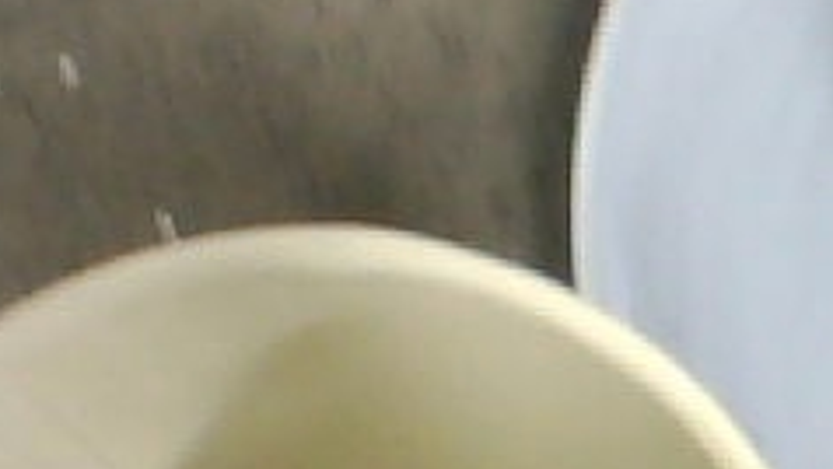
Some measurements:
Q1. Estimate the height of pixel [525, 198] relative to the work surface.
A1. 0.0cm

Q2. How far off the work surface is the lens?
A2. 25.8cm

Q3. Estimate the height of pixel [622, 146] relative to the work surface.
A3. 2.7cm

